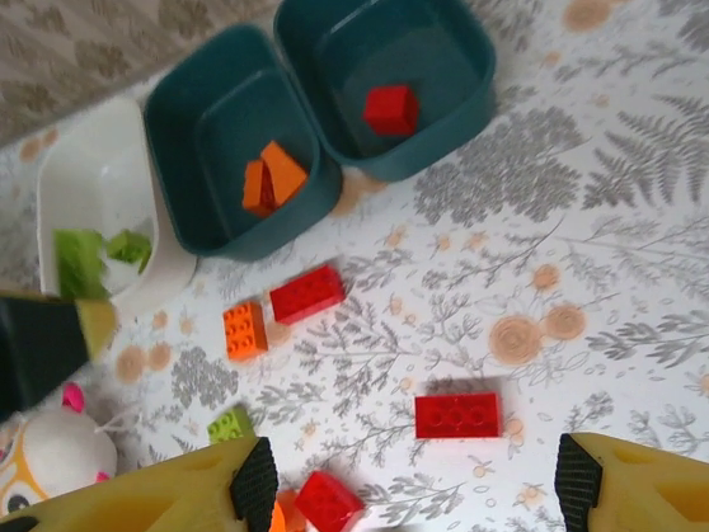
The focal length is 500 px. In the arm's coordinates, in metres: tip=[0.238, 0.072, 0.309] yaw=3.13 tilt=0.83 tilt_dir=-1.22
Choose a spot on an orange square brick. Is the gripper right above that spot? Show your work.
Orange square brick: pixel (244, 329)
Where the gripper would land: (561, 436)
Offset right in the image ≈ -0.270 m
Offset up in the image ≈ 0.099 m
Image right, in the arm's axes = (cos(yaw), sin(yaw)) = (cos(3.13), sin(3.13)) = (-1.000, 0.012)
Image up, in the arm's axes = (-sin(yaw), cos(yaw)) = (-0.012, -1.000)
Move = offset right × image right + offset up × image up = -0.270 × (-1.000, 0.012) + 0.099 × (-0.012, -1.000) = (0.269, -0.102) m
New position = tip + move = (0.238, 0.072) + (0.269, -0.102) = (0.507, -0.030) m
Distance to move = √(0.269² + (-0.102)²) = 0.288 m
Lined up (within 0.02 m)? 0.288 ≥ 0.02, so no
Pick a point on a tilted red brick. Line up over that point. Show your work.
Tilted red brick: pixel (328, 502)
Where the gripper would land: (561, 436)
Offset right in the image ≈ -0.178 m
Offset up in the image ≈ -0.045 m
Image right, in the arm's axes = (cos(yaw), sin(yaw)) = (cos(3.13), sin(3.13)) = (-1.000, 0.012)
Image up, in the arm's axes = (-sin(yaw), cos(yaw)) = (-0.012, -1.000)
Move = offset right × image right + offset up × image up = -0.178 × (-1.000, 0.012) + (-0.045) × (-0.012, -1.000) = (0.179, 0.043) m
New position = tip + move = (0.238, 0.072) + (0.179, 0.043) = (0.417, 0.115) m
Distance to move = √(0.179² + 0.043²) = 0.184 m
Lined up already (within 0.02 m)? 0.184 ≥ 0.02, so no
